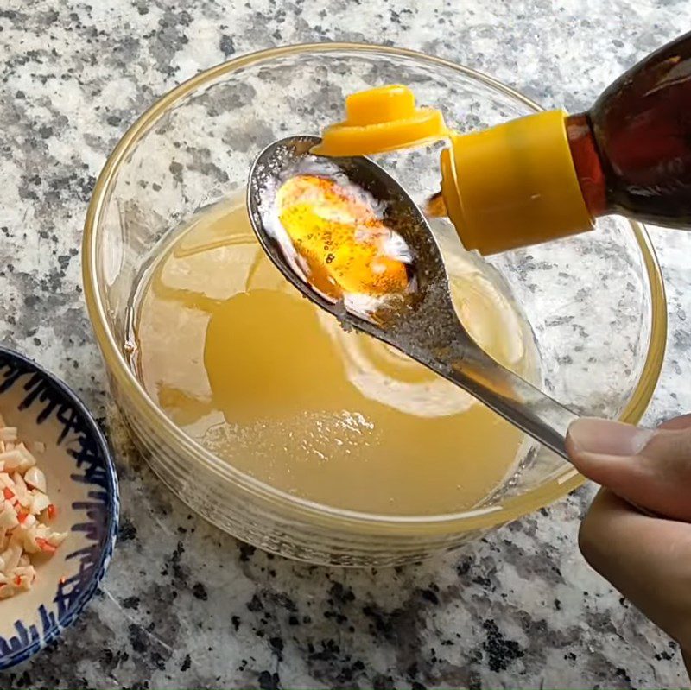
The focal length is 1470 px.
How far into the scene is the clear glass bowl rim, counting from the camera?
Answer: 39.1 centimeters
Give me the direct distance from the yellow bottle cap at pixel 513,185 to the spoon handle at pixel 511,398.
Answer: 7.4 centimeters
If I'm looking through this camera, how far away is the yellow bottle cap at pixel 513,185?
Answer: 36.3 centimeters
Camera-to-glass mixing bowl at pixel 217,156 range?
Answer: 51.1 centimeters
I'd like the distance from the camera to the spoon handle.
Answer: 41.2 centimeters
